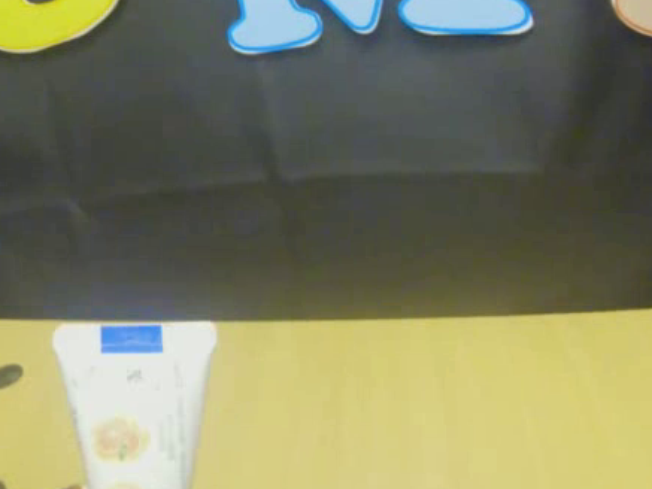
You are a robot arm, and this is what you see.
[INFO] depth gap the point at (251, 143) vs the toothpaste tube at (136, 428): 0.512 m
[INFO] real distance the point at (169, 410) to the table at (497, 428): 0.397 m
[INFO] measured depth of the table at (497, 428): 0.404 m
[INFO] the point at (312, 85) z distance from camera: 0.564 m
